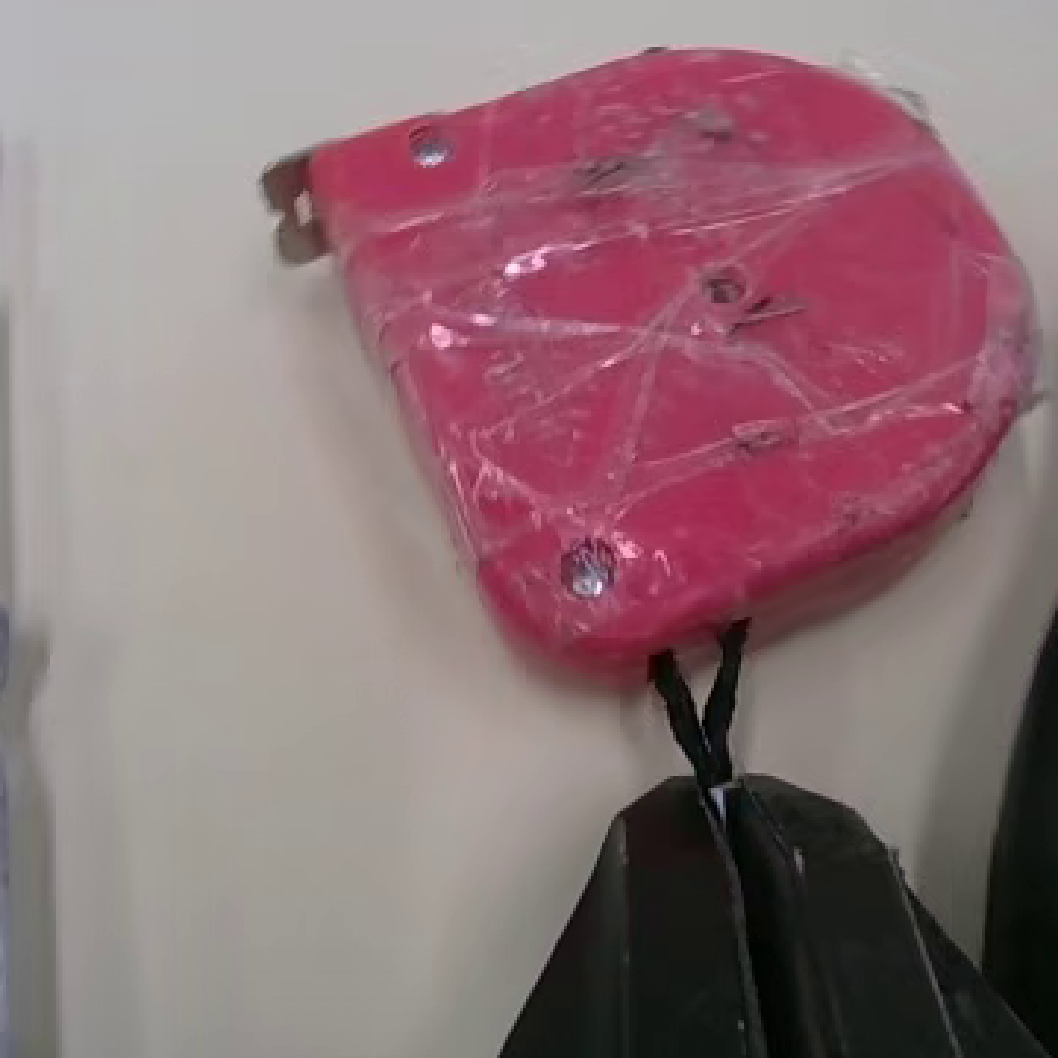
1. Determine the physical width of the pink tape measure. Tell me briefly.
5.9 cm or so.
